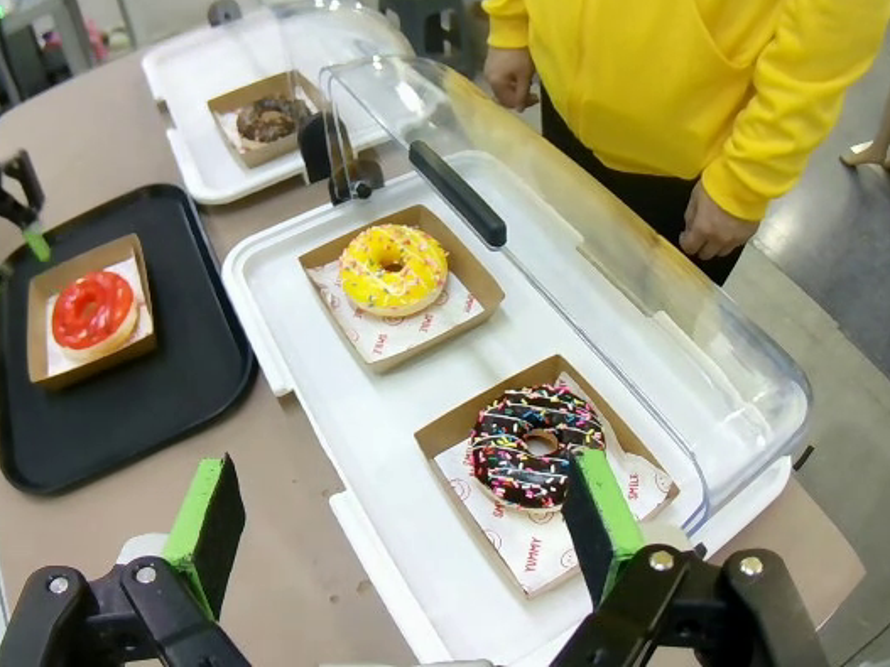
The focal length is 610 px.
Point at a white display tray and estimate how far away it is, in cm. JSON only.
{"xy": [367, 417], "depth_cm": 46.0}
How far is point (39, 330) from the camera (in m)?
0.521
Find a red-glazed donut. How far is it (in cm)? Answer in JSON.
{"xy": [93, 308], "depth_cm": 50.4}
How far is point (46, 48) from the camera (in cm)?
229.2
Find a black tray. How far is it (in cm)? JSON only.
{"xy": [63, 438], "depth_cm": 45.5}
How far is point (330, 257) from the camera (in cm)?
55.5
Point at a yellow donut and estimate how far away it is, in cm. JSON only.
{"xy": [394, 265], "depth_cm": 53.1}
